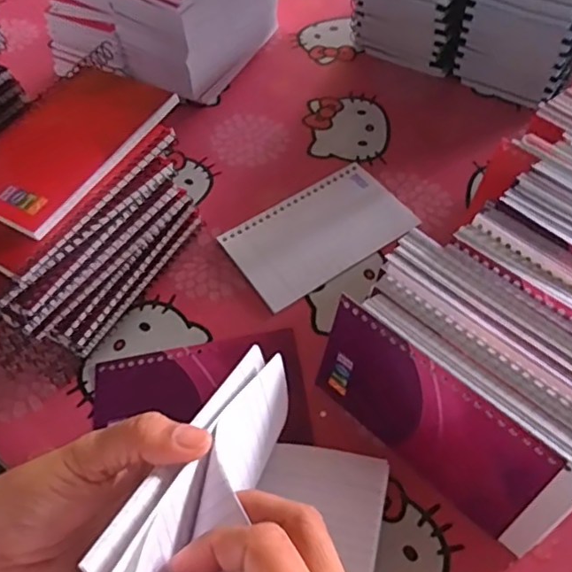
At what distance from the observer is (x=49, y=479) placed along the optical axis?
234 mm

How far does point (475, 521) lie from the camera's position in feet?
1.017

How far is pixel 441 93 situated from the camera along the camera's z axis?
1.684 ft

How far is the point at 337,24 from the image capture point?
1.879 ft

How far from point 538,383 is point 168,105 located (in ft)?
0.894

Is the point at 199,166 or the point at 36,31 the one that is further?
the point at 36,31

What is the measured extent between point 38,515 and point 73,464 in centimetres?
2.2

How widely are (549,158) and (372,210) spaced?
0.415 ft

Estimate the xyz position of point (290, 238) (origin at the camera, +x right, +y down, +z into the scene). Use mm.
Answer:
(4, -35, 424)

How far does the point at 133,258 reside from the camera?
38.1 cm

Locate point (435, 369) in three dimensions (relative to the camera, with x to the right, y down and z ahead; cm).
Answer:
(7.3, 4.1, 28.3)

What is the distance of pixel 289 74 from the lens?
54.0cm

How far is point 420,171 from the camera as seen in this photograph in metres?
0.455

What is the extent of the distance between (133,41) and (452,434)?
0.406 m

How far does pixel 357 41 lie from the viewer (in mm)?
547

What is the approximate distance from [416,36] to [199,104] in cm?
20.3

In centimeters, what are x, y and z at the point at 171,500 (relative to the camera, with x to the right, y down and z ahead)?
(-4.4, 8.3, 22.7)

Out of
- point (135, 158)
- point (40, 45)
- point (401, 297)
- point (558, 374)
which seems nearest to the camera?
point (558, 374)

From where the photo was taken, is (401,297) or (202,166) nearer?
(401,297)

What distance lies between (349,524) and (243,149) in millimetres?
313

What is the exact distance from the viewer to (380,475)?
12.13 inches

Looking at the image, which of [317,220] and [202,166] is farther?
[202,166]

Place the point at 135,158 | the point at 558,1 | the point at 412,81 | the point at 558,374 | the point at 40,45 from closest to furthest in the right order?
the point at 558,374
the point at 135,158
the point at 558,1
the point at 412,81
the point at 40,45
